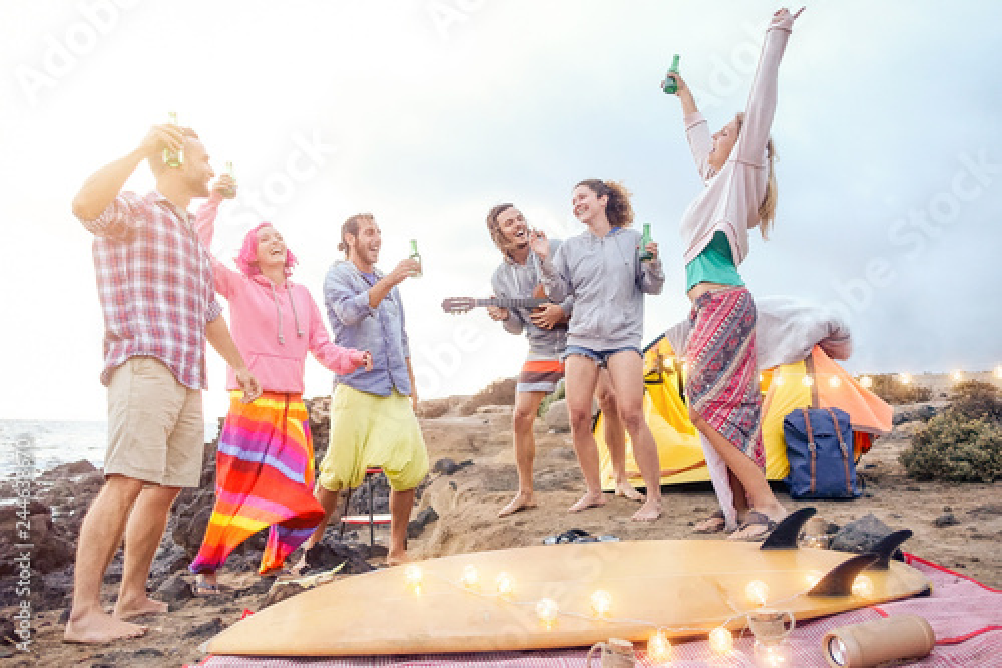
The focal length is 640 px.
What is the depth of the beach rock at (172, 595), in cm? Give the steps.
Opposite edges: (161, 600), (185, 576)
Real span ≈ 19.0 cm
Apparent span = √((185 - 161)² + (600 - 576)²) = 34 px
Depth = focal length × real span / apparent span = 640 × 19.0 / 34 = 357.6 cm
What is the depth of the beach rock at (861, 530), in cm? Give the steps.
Opposite edges: (832, 549), (874, 514)
Real span ≈ 27.4 cm
Apparent span = √((874 - 832)² + (549 - 514)²) = 55 px
Depth = focal length × real span / apparent span = 640 × 27.4 / 55 = 318.8 cm
